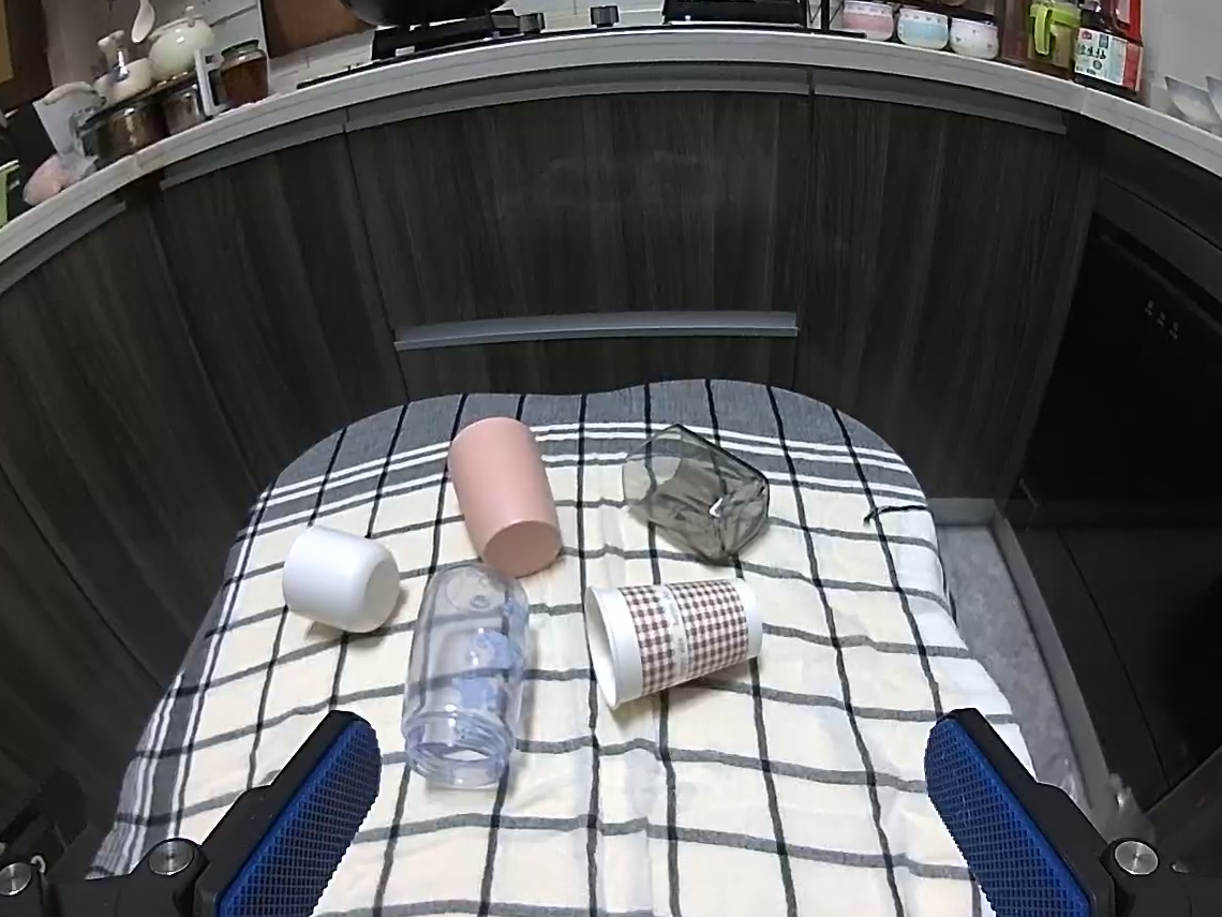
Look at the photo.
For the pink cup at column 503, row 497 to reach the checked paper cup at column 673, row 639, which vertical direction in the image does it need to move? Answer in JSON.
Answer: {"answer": "down"}
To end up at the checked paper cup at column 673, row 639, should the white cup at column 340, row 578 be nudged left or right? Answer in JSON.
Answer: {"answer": "right"}
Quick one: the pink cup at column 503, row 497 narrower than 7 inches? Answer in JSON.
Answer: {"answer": true}
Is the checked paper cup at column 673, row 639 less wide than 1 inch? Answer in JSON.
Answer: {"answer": false}
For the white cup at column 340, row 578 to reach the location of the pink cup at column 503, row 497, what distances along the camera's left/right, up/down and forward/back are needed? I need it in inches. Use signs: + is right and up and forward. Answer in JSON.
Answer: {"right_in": 3.9, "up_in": 2.1, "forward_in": 2.0}
